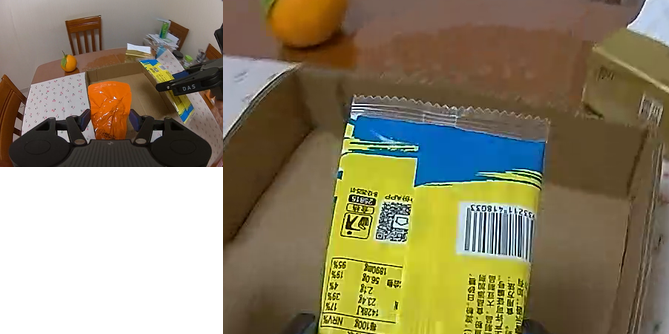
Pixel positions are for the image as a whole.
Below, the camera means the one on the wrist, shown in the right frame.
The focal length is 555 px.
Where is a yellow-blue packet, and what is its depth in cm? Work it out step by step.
Position in the image: (430, 277)
Endpoints: (321, 291), (525, 309)
Span in the image = √((525 − 321)² + (309 − 291)²) = 205 px
Physical span ≈ 5.3 cm
Depth = focal length × physical span ÷ span in the image = 555 × 5.3 ÷ 205 = 14.3 cm
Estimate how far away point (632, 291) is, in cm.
24.9
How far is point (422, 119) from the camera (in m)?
0.166
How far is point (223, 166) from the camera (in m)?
0.330
